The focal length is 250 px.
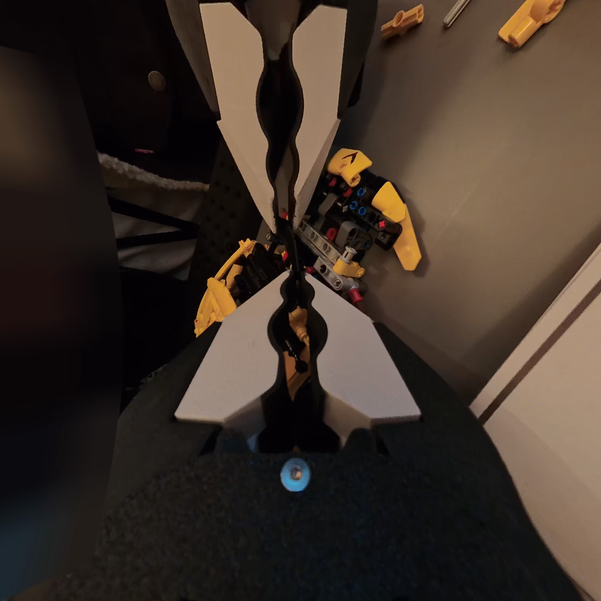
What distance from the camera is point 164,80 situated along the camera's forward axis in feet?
0.789

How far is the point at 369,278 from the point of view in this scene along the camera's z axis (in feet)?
0.539

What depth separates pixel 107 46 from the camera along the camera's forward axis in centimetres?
21.6

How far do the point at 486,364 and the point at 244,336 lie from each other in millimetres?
109

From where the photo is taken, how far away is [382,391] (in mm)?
70

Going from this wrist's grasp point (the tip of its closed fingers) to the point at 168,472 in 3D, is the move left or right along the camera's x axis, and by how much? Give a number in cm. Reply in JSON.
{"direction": "left", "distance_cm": 2.5}

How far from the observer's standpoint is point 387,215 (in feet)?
0.453

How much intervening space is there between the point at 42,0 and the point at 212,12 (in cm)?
19.9

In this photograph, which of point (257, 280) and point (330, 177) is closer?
point (330, 177)

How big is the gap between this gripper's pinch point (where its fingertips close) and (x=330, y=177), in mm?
64

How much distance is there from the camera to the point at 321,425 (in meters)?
0.169

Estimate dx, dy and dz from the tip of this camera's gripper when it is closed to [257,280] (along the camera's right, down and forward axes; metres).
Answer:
(-0.029, 0.001, 0.024)

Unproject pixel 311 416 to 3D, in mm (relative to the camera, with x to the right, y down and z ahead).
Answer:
(7, 77, 166)

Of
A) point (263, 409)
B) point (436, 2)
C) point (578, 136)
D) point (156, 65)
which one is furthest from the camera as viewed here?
point (156, 65)

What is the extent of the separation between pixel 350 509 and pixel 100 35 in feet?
1.165

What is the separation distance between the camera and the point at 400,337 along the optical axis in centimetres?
14.7

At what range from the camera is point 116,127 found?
0.812ft

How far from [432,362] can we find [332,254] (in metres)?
0.082

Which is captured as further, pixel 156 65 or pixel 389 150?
pixel 156 65

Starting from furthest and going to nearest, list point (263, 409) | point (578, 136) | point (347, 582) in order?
point (578, 136)
point (263, 409)
point (347, 582)

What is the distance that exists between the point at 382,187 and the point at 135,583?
0.159 m

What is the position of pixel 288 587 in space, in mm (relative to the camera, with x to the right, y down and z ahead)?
(-2, 42, 37)

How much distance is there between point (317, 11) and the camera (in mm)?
112

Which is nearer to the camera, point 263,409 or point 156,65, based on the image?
point 263,409

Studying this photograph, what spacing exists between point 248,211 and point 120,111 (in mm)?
150

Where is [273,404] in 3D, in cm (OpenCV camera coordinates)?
(-0.8, 2.9, 7.1)

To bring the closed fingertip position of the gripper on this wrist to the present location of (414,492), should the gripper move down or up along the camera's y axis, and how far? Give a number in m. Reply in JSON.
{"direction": "down", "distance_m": 0.051}
